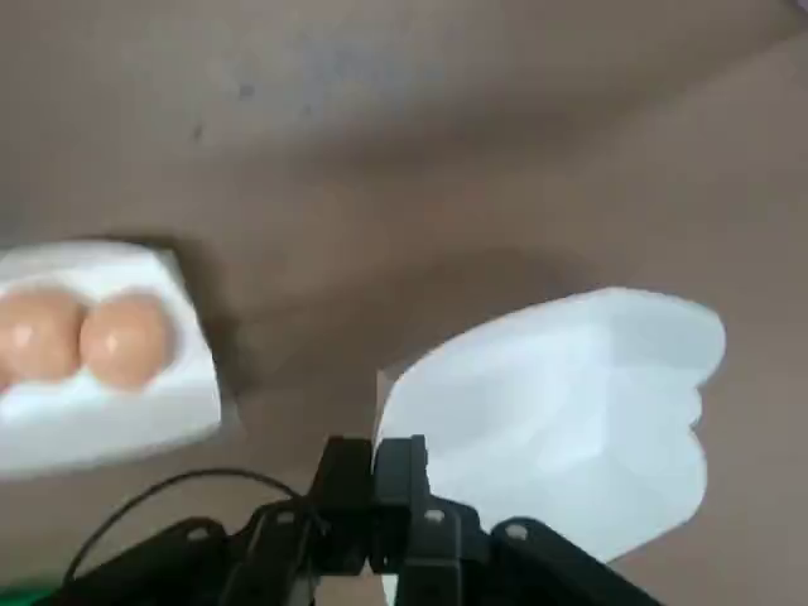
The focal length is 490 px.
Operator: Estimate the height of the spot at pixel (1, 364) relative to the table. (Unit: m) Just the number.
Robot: 0.028
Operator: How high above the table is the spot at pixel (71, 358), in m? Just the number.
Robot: 0.028
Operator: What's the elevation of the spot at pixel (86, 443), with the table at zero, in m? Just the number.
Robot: 0.030
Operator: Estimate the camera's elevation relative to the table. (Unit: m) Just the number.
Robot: 0.287
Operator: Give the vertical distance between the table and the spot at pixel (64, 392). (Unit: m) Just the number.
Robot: 0.017
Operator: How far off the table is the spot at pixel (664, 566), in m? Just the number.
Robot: 0.000
